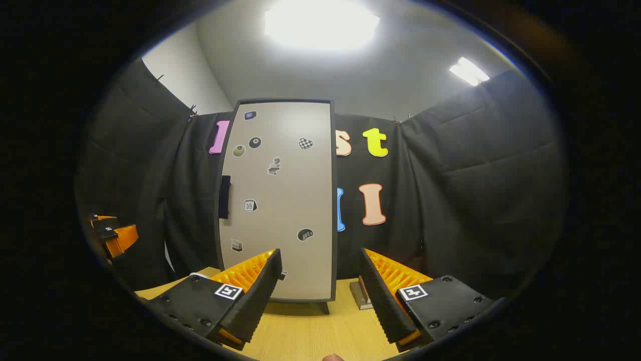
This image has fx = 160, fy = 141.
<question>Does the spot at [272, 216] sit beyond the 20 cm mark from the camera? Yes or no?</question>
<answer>Yes</answer>
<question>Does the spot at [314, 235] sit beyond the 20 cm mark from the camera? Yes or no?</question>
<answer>Yes</answer>
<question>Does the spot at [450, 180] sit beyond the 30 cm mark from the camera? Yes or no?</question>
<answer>Yes</answer>
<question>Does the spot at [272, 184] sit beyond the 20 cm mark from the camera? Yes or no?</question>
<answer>Yes</answer>
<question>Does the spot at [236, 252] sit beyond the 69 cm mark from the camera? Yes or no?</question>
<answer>No</answer>
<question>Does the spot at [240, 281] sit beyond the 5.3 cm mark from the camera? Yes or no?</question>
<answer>Yes</answer>
